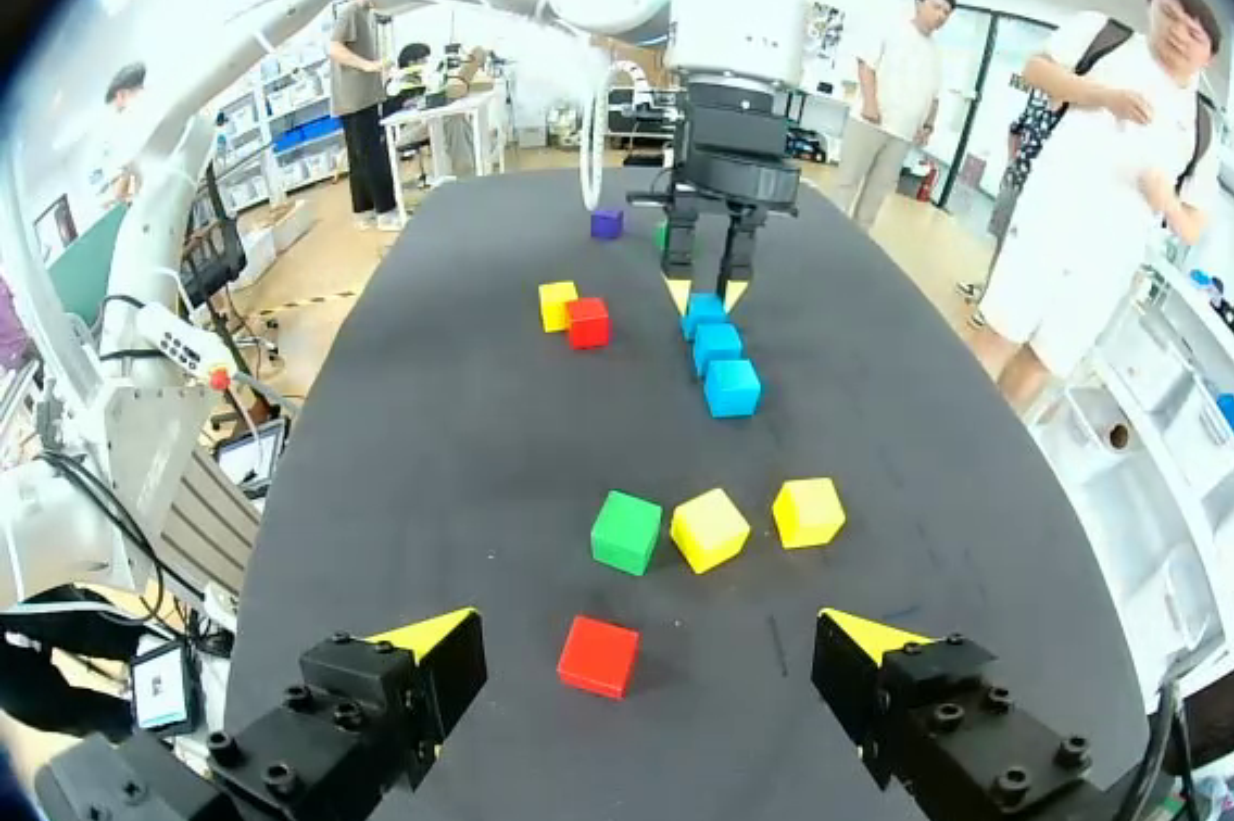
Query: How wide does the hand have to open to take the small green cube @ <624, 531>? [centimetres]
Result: Around 3.3 centimetres.
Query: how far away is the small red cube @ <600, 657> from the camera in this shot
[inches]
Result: Around 7.5 inches.
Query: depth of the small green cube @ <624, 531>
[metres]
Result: Around 0.231 metres.
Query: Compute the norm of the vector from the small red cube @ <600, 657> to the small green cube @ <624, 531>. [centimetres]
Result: Around 6.7 centimetres.
